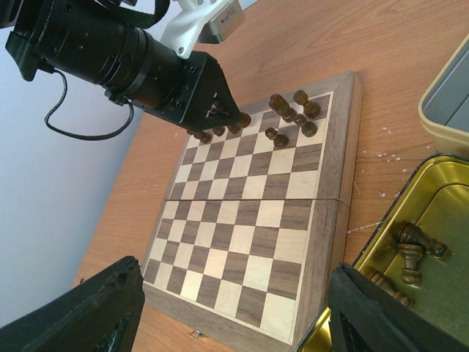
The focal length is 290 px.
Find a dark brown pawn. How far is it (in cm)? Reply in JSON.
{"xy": [281, 139], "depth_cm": 31.2}
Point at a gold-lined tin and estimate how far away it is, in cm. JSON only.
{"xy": [432, 202], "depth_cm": 21.5}
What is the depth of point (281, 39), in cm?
45.5
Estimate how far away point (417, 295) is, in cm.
20.0
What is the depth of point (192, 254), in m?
0.350
